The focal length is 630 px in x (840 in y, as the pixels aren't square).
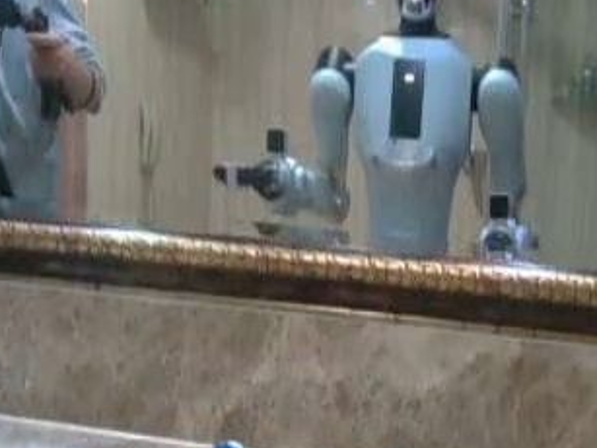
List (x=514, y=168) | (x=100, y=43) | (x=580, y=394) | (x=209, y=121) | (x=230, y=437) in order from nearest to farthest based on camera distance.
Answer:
(x=580, y=394), (x=230, y=437), (x=514, y=168), (x=100, y=43), (x=209, y=121)

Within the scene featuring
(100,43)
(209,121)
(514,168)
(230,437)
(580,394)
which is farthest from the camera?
(209,121)

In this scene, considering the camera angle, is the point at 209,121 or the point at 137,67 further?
the point at 209,121

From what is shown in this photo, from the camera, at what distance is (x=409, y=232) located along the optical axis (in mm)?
1477

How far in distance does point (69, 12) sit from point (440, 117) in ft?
3.20

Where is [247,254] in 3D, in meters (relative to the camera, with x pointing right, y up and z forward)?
(-0.050, -0.025, 0.690)

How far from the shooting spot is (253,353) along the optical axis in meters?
0.72

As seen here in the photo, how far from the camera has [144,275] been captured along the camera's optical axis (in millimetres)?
750

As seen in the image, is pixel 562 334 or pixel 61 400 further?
pixel 61 400

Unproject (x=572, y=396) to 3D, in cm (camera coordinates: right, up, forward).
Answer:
(28.5, -13.3, 61.3)

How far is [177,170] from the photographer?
2930 millimetres

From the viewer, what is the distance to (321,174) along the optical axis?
1.46 metres

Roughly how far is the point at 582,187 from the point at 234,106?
162.7cm

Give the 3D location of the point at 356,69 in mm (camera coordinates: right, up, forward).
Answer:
(131, 248, 1405)

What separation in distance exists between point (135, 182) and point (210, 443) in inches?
79.02

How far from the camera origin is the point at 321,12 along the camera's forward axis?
3.06 m

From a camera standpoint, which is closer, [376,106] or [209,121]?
[376,106]

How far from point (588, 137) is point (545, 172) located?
0.21m

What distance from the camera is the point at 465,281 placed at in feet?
2.07

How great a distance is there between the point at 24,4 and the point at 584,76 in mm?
2059

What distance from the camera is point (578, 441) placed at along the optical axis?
611mm

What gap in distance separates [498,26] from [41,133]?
70.74 inches

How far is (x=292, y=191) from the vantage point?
144.8 centimetres
